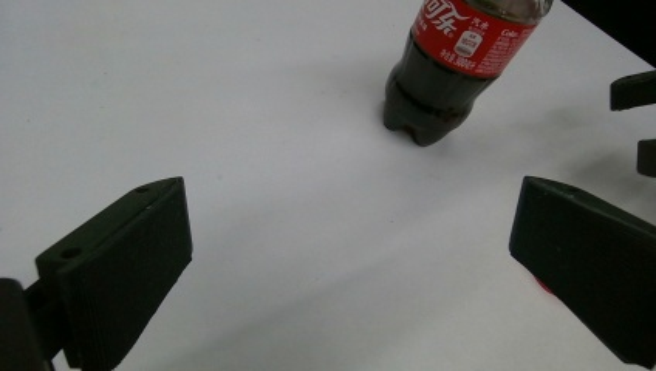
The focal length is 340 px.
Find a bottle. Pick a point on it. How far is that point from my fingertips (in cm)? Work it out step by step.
Where the fingertips would meet: pixel (358, 191), depth ≈ 11.2 cm
Bottle: pixel (468, 36), depth ≈ 17.4 cm
Ahead = object depth - fingertip depth = 17.4 - 11.2 = 6.2 cm
Right of the fingertips ≈ 6.3 cm
Down from the fingertips ≈ -8.0 cm
Total distance = sqrt(ahead^2 + right^2 + down^2) = sqrt(6.2^2 + 6.3^2 + (-8.0)^2) = 11.9 cm
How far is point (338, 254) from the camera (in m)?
0.182
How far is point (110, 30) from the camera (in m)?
0.239
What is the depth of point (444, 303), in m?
0.180
